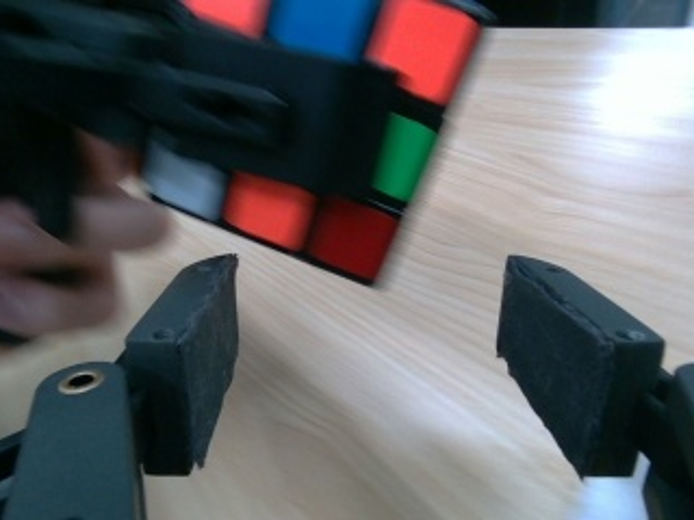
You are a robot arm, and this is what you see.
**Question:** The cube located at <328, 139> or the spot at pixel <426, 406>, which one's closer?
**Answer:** The cube located at <328, 139>.

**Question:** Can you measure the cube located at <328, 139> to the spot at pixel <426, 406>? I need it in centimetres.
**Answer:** About 14.0 cm.

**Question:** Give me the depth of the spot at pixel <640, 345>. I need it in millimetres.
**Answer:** About 86 mm.

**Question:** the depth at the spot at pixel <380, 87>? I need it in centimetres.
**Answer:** About 6.5 cm.

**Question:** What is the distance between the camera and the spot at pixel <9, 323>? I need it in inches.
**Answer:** About 4.8 in.

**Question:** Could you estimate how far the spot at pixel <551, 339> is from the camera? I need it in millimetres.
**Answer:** About 105 mm.

